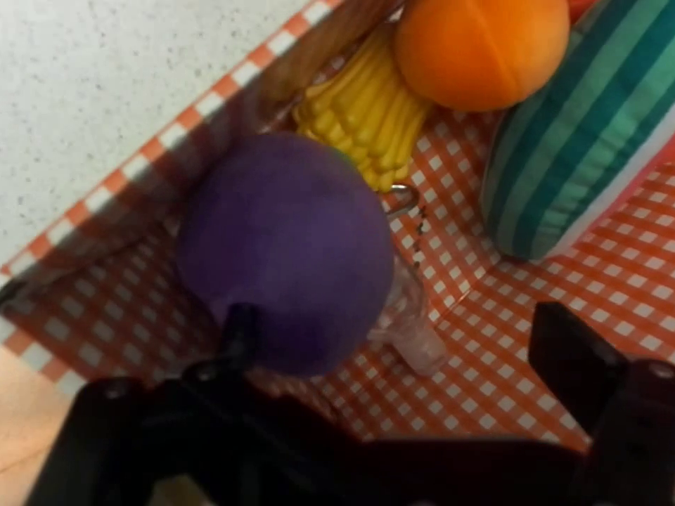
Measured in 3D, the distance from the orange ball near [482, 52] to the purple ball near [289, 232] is 9 cm.
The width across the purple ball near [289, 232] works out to 6 cm.
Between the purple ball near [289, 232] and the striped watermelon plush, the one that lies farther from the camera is the striped watermelon plush.
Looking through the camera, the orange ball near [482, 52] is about 17 cm away.
